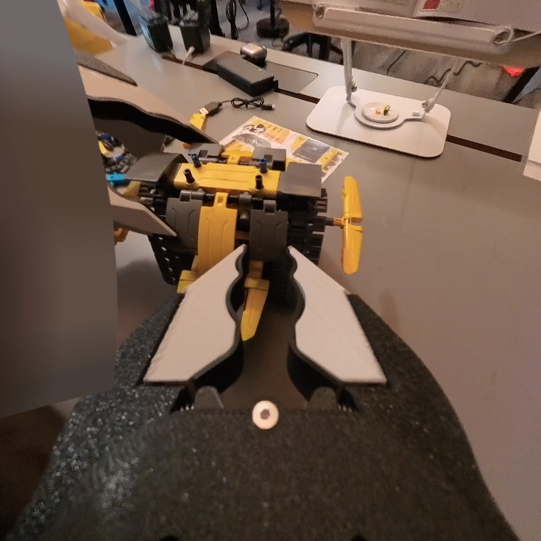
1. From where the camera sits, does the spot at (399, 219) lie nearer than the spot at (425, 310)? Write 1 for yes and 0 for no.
0
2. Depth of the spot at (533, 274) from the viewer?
25.2 cm
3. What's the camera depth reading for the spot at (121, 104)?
15.4 cm
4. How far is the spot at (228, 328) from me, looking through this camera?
7.9 cm
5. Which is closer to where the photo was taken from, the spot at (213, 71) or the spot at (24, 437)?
The spot at (24, 437)
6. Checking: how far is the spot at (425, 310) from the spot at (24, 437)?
35.5 cm
